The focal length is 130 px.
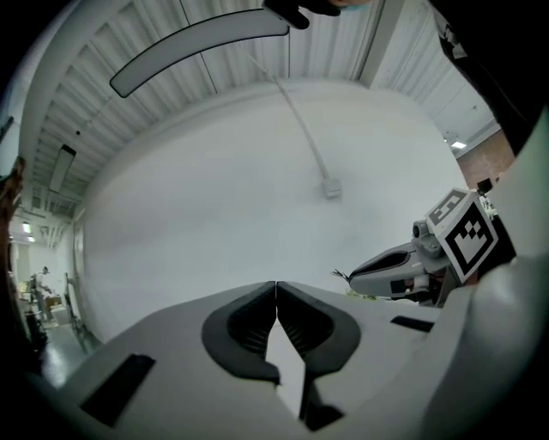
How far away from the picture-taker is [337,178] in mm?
588

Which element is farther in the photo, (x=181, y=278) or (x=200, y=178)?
(x=200, y=178)

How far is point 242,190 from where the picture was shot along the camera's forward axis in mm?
654

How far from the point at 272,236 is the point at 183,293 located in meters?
0.600

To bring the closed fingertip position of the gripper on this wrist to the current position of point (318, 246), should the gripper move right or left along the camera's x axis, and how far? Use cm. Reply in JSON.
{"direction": "right", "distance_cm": 19.7}

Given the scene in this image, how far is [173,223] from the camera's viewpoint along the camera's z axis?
65.3 cm

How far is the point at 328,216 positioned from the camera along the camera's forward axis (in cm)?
59.7

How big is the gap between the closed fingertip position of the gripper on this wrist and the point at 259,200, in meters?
0.554

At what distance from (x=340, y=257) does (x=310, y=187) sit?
36.8 centimetres

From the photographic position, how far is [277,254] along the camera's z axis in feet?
1.914

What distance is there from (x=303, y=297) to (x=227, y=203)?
0.641m

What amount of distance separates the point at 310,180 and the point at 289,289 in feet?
2.051

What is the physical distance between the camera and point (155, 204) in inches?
27.21

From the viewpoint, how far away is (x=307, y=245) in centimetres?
58.1

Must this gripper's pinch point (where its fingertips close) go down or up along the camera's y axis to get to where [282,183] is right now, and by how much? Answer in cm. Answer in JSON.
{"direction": "up", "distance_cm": 24.0}

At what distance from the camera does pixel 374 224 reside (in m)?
0.572

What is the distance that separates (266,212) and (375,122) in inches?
42.41

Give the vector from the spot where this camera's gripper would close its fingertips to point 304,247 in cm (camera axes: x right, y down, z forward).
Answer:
(13.2, 7.1, 47.1)

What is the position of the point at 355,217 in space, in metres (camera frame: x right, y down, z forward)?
(0.405, -0.011, 0.586)

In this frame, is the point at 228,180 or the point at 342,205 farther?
the point at 228,180

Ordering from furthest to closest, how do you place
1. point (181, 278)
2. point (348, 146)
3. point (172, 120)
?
1. point (172, 120)
2. point (348, 146)
3. point (181, 278)

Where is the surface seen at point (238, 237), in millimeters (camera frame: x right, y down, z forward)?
(-177, 85, 611)

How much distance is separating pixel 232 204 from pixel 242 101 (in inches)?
34.71

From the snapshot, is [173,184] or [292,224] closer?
[292,224]

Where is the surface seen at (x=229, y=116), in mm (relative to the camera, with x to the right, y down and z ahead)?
(-333, -767, 779)

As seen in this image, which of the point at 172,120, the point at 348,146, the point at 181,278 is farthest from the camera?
the point at 172,120

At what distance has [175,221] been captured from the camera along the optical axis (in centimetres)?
65.4
